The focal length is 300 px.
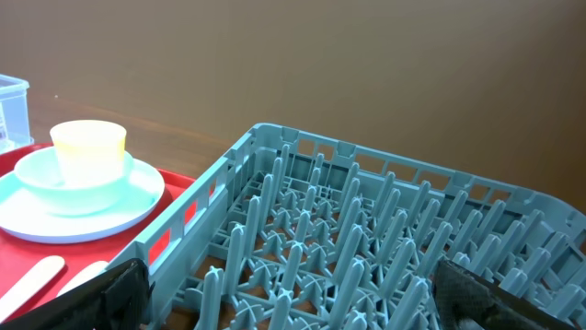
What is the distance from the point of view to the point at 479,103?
0.52 m

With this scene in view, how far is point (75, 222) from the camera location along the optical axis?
335 mm

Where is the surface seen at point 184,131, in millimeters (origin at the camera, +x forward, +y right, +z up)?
(640, -233, 72)

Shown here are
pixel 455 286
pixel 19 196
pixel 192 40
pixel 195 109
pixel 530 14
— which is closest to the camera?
pixel 455 286

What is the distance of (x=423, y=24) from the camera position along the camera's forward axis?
491 millimetres

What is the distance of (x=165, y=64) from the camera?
597mm

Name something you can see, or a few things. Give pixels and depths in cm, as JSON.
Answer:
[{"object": "cup", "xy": [88, 146], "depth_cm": 32.5}]

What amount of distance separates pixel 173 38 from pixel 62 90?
311 mm

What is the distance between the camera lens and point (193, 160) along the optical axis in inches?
21.02

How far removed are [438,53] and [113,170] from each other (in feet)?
1.72

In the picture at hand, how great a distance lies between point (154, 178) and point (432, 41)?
1.626 ft

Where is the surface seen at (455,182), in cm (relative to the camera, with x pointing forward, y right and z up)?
(46.4, 25.4, -2.8)

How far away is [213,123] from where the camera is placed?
628 mm

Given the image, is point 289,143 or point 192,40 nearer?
point 289,143

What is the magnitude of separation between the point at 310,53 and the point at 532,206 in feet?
1.40

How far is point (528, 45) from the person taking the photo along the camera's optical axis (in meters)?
0.48

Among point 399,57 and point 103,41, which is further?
point 103,41

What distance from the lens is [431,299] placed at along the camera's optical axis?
32.2 centimetres
